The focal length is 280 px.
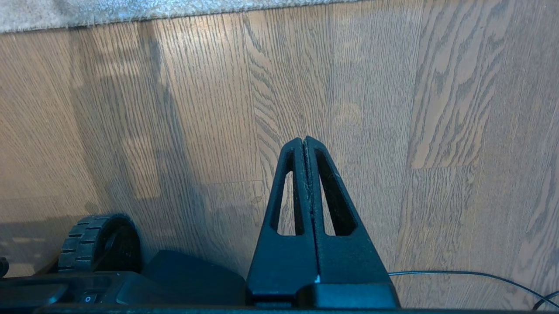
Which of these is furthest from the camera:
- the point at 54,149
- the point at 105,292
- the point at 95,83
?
the point at 54,149

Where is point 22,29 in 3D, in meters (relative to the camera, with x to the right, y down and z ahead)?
(-0.358, -0.183, 0.393)

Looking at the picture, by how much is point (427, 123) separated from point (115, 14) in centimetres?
48.8

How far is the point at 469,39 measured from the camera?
400 mm

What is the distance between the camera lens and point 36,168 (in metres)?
0.496

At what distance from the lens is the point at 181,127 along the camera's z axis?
0.462 m

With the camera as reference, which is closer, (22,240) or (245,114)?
(245,114)

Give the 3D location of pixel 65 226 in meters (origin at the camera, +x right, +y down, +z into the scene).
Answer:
(-0.417, 0.132, 0.548)

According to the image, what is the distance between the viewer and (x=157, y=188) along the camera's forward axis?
510 millimetres

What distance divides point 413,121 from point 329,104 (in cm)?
13.9

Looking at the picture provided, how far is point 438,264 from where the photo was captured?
56.8cm

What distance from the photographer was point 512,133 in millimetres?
461

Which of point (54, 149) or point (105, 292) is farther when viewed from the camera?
point (54, 149)

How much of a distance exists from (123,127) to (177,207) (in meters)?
0.169

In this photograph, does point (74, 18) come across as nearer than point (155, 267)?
Yes

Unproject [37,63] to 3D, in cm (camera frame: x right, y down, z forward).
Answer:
(-36.4, -14.6, 42.2)

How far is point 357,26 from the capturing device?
39.4cm

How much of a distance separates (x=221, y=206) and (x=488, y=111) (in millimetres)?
477

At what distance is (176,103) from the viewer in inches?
17.56

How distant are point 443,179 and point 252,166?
0.333 meters

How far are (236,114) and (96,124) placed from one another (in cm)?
23.3

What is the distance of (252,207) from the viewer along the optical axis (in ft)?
1.717

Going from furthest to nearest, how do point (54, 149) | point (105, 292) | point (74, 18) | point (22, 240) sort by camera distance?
1. point (22, 240)
2. point (54, 149)
3. point (74, 18)
4. point (105, 292)
